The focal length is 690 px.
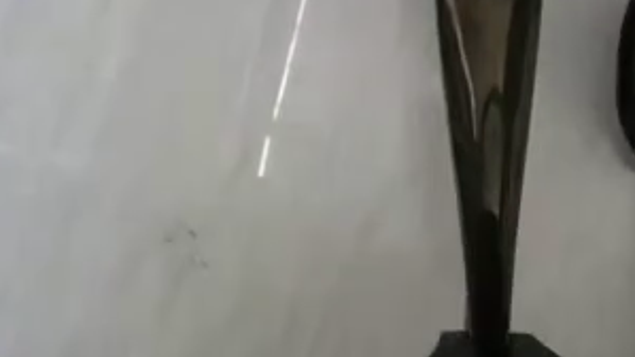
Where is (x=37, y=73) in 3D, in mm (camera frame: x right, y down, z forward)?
(-56, -21, 153)

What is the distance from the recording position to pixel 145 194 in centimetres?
14.6

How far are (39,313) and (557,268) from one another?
10.4cm

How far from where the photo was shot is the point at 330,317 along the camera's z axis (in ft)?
0.449

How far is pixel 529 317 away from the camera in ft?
0.432

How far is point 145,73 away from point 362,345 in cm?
7.1

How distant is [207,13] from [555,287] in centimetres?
9.1

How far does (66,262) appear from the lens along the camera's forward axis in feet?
0.477

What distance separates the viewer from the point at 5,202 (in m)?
0.149

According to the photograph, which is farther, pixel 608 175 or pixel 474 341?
pixel 608 175

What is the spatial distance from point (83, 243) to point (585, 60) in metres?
0.109

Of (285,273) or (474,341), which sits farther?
(285,273)

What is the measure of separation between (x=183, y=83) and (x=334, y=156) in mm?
34

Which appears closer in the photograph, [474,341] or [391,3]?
[474,341]

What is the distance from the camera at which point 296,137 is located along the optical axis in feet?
0.473

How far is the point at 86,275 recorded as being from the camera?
5.69 inches

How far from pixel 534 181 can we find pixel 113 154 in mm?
85

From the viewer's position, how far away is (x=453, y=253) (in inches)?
5.35

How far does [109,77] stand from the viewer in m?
0.151

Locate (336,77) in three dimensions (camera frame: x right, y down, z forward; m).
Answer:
(0.005, -0.020, 0.145)

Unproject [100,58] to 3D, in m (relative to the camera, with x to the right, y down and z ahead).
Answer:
(-0.043, -0.024, 0.152)
